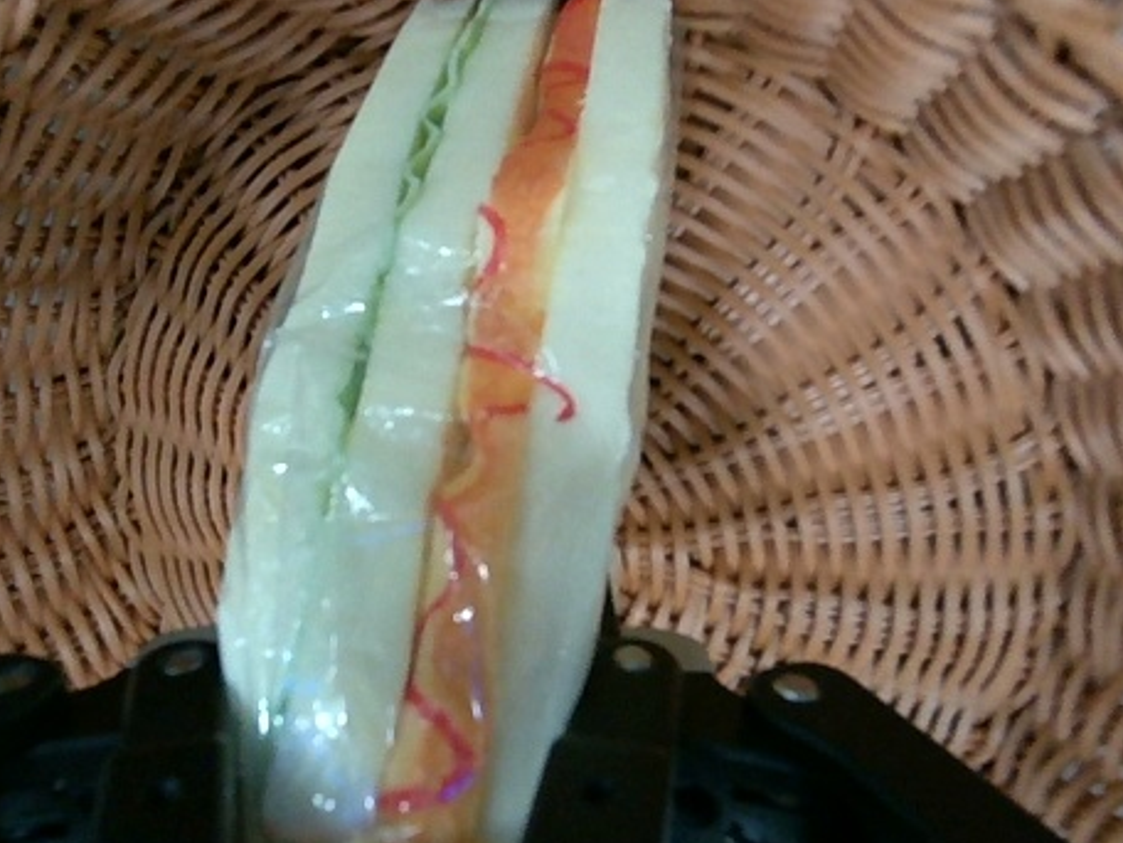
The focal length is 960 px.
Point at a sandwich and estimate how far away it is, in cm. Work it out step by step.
Location: (444, 422)
Endpoints: (257, 382), (637, 439)
Apparent size = √((637 − 257)² + (439 − 382)²) = 384 px
True size ≈ 4.9 cm
Distance = focal length × true size ÷ apparent size = 960 × 4.9 ÷ 384 = 12.2 cm
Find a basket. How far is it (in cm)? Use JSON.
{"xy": [974, 366], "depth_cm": 17.2}
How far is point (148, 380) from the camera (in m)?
0.23
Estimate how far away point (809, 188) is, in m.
0.17
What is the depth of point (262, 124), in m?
0.20
